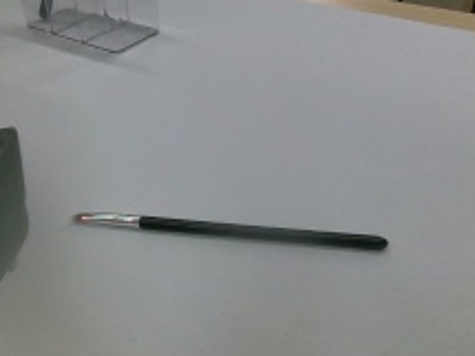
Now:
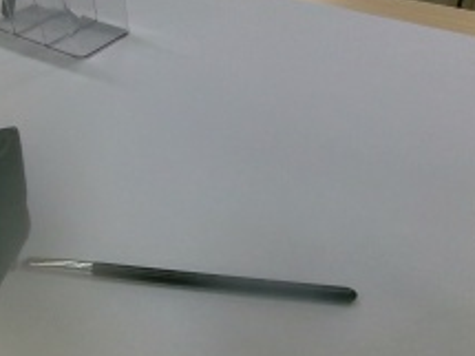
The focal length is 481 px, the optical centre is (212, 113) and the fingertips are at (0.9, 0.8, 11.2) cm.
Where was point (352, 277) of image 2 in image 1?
[379, 230]
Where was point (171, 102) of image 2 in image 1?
[202, 89]
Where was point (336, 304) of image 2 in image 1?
[369, 251]
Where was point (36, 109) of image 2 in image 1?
[75, 95]
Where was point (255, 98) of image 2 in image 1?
[281, 86]
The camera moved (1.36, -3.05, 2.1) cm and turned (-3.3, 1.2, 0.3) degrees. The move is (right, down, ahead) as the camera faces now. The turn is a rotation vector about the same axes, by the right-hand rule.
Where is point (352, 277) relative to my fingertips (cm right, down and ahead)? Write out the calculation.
Match in image 1: (379, 230)
Lens distortion: small
With the camera's turn undone = (379, 230) rotated by (3.3, -1.2, -0.3) degrees = (366, 199)
Shift in y = 199 - 277 = -78 px
Pixels from centre = 199 - 113 = 86 px
Depth = (focal length * move down - pixels from centre * move ahead) / shift = (481 * (-3.05) - 86 * 2.1) / (-78) = (-1467.05 - 180.6) / (-78) = -1647.65 / (-78) = 21.1 cm
Right of the camera = (x - centre x) * depth / focal length = (352 - 212) * 21.1 / 481 = 6.1 cm
Down from the camera = (y - centre y) * depth / focal length = (277 - 113) * 21.1 / 481 = 7.2 cm
Offset = (right, down, depth) - fingertips = (6.1, 7.2, 21.1) - (0.9, 0.8, 11.2) = (5.2, 6.4, 9.9) cm
Would closing now pinch that exact spot? no
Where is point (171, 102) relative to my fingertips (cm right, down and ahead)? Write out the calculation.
Match in image 1: (202, 89)
Lens distortion: small
With the camera's turn undone = (202, 89) rotated by (3.3, -1.2, -0.3) degrees = (192, 61)
Shift in y = 61 - 102 = -41 px
Pixels from centre = 61 - 113 = -52 px
Depth = (focal length * move down - pixels from centre * move ahead) / shift = (481 * (-3.05) - (-52) * 2.1) / (-41) = (-1467.05 - (-109.2)) / (-41) = -1357.85 / (-41) = 33.1 cm
Right of the camera = (x - centre x) * depth / focal length = (171 - 212) * 33.1 / 481 = -2.8 cm
Down from the camera = (y - centre y) * depth / focal length = (102 - 113) * 33.1 / 481 = -0.8 cm
Offset = (right, down, depth) - fingertips = (-2.8, -0.8, 33.1) - (0.9, 0.8, 11.2) = (-3.7, -1.6, 21.9) cm
Would closing now pinch that exact spot? no
